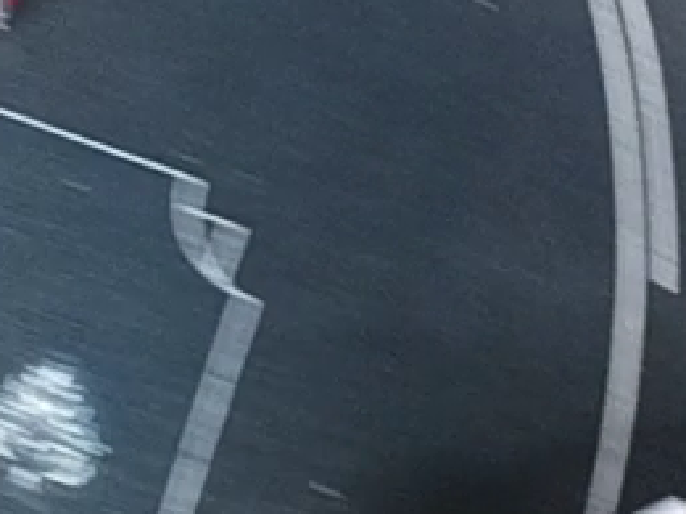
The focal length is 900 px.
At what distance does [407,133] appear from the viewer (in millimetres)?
131

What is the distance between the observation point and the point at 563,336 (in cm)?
12.5

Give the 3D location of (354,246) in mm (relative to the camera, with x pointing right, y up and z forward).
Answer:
(2, 2, 130)

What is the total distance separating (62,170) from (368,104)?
0.049 meters

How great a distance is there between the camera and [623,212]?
0.127 metres

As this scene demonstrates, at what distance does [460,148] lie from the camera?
5.12 inches

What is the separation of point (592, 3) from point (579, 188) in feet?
0.098

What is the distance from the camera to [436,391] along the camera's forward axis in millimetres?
126

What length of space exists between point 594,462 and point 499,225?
37 mm

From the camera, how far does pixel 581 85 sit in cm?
13.0

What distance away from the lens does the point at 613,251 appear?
0.126 metres

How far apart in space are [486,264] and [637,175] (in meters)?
0.026

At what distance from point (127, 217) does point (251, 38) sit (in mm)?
33

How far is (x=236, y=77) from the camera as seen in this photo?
13.5 centimetres

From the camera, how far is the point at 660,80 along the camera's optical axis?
0.422ft

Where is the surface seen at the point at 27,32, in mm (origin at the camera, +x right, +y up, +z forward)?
(-53, 36, 139)

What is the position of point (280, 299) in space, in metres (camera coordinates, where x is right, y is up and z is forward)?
(-0.009, -0.006, 0.129)

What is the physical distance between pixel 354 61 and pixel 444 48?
0.045 feet
